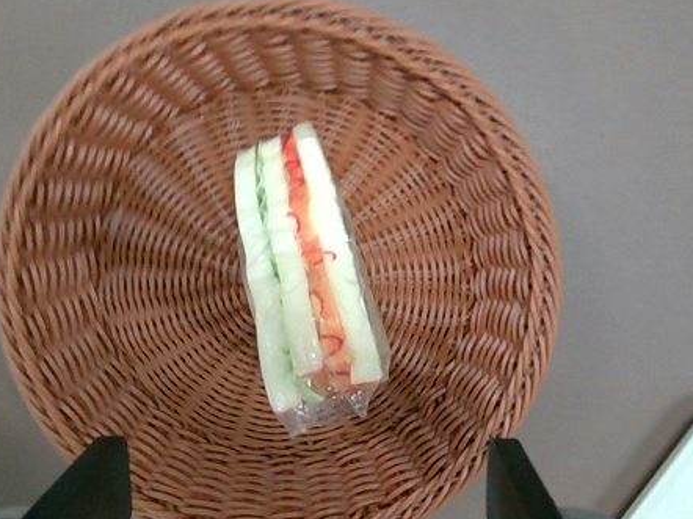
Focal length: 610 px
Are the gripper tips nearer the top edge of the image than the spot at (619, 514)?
Yes.
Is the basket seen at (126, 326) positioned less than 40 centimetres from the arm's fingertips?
Yes.
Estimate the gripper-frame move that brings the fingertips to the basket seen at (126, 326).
Left 12.3 centimetres, then down 2.3 centimetres, then forward 19.1 centimetres.
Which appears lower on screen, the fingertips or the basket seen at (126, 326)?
The fingertips.
